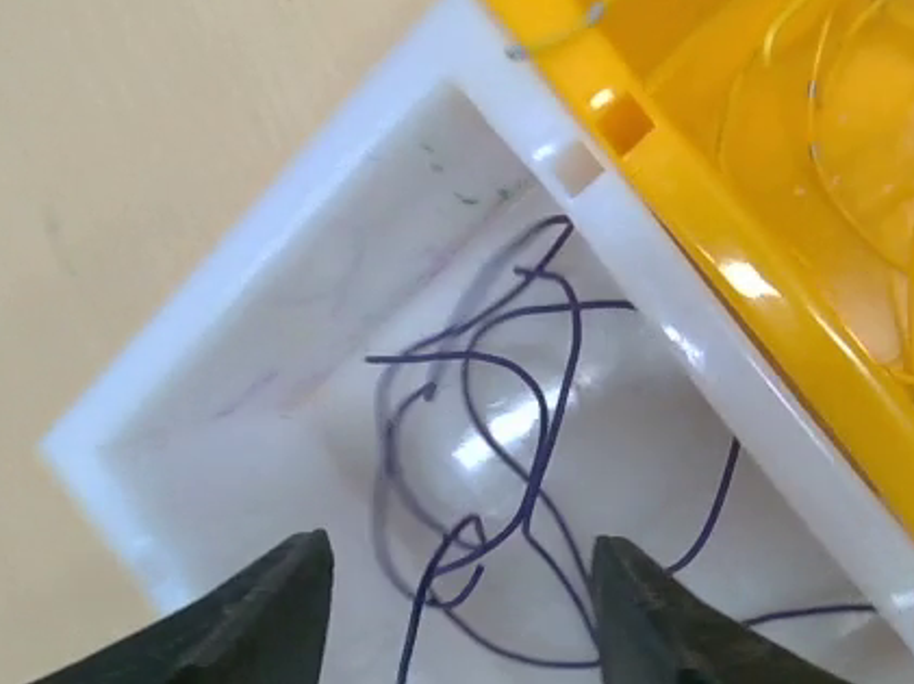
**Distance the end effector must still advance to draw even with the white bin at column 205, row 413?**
51 millimeters

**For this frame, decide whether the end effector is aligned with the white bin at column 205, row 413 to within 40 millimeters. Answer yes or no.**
No

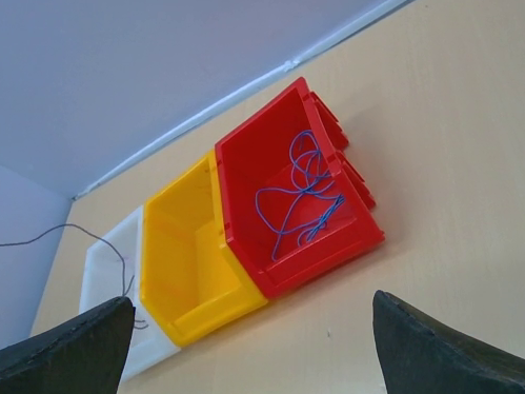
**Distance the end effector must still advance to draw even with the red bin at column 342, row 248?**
142 millimeters

